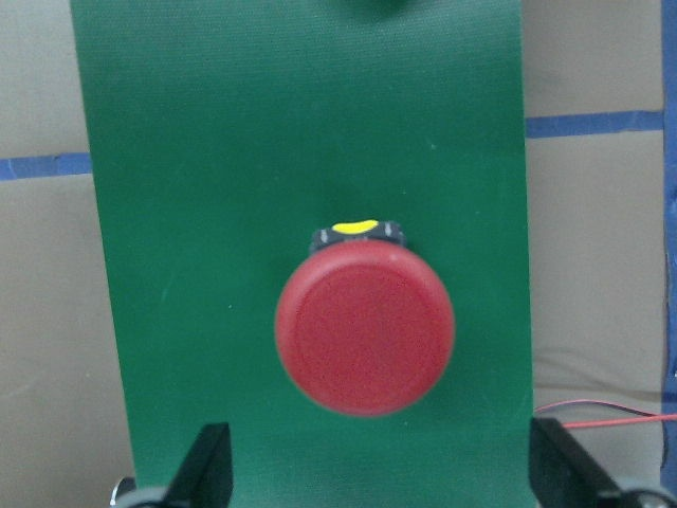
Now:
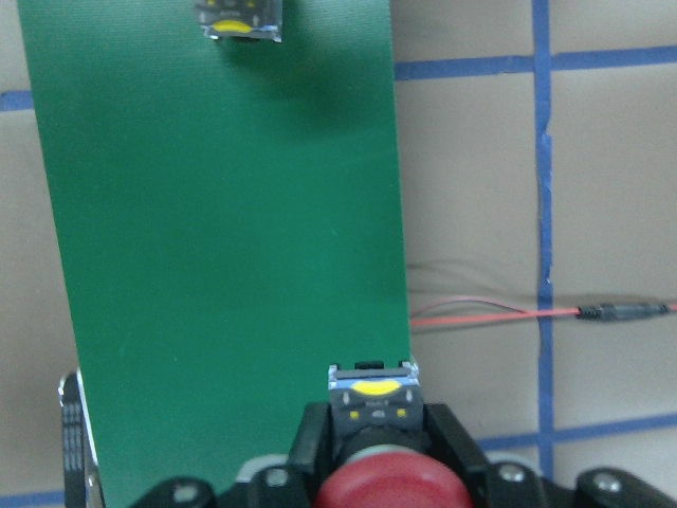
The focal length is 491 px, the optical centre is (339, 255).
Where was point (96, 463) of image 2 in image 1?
out of view
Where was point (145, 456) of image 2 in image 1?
out of view
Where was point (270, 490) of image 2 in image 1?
on the gripper
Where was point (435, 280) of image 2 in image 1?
[540, 372]
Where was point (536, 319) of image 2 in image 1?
[661, 422]
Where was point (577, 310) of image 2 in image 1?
out of view
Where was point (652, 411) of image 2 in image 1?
out of view
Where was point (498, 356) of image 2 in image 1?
[614, 461]
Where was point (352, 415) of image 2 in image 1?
out of view
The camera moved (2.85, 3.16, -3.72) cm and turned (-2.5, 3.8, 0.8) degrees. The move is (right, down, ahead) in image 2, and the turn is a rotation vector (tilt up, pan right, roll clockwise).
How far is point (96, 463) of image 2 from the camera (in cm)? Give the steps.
Match in image 1: out of view, so can't triangulate
Depth ≈ 22.6 cm
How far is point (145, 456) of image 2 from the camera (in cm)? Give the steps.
Match in image 1: out of view, so can't triangulate
Depth ≈ 22.6 cm
